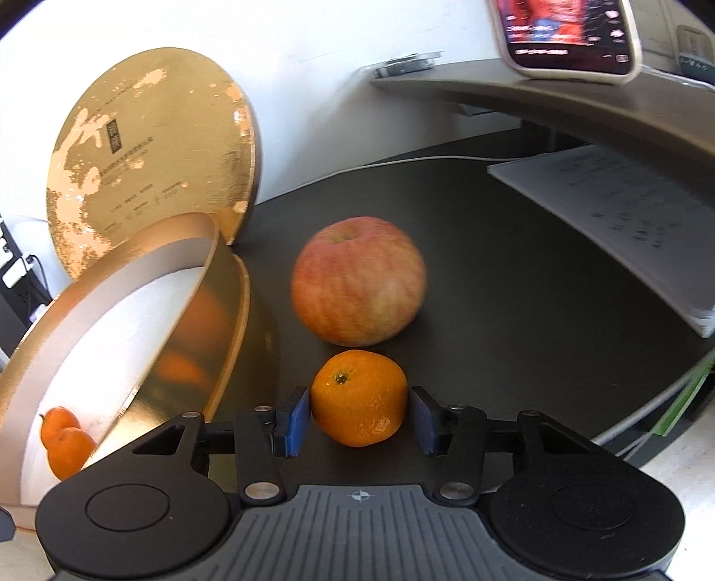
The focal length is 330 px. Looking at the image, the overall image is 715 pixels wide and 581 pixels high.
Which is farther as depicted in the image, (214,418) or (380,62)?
(380,62)

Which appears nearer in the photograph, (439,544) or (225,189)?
(439,544)

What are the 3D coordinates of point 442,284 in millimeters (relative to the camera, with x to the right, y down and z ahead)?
(58, -21, 232)

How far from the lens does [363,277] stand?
0.562ft

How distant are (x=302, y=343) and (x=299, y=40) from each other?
41.9cm

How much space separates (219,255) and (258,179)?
213 mm

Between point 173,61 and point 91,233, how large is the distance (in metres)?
0.255

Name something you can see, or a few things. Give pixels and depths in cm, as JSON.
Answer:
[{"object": "red apple", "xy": [358, 282], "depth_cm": 17.1}, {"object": "box", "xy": [134, 277], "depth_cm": 34.5}]

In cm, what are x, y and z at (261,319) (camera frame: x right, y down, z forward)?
(-7.0, 0.4, 22.5)

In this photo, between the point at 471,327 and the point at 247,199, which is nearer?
the point at 471,327

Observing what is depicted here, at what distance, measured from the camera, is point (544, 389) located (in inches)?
6.00

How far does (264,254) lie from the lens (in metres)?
0.349

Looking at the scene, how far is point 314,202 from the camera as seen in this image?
41.6 centimetres

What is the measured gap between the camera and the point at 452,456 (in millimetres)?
70

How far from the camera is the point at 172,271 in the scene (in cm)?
34.5

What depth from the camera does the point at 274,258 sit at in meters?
0.334

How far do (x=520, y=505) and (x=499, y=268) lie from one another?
0.204 meters

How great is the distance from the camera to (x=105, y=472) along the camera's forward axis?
0.048 meters
